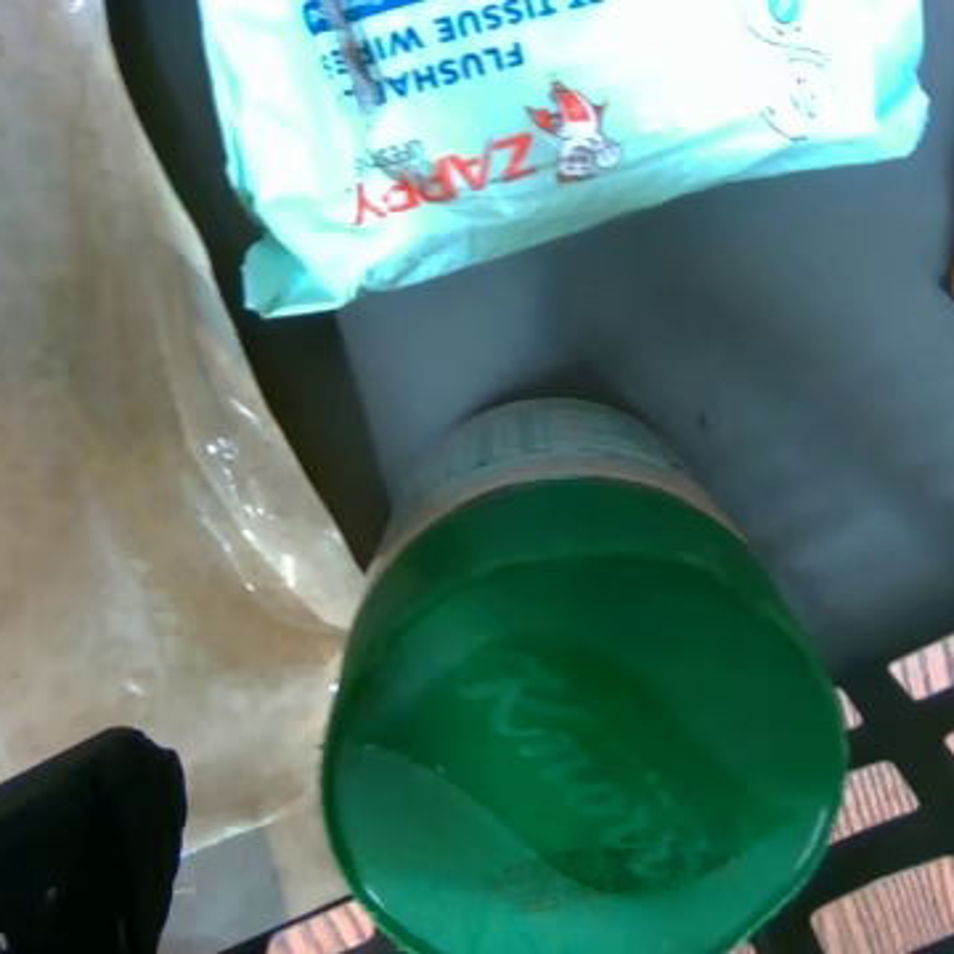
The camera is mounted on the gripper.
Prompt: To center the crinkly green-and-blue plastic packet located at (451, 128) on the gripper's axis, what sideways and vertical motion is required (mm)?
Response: 20 mm left; 62 mm up.

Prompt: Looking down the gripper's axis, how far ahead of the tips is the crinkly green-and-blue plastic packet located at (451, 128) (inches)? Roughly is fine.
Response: About 3 in.

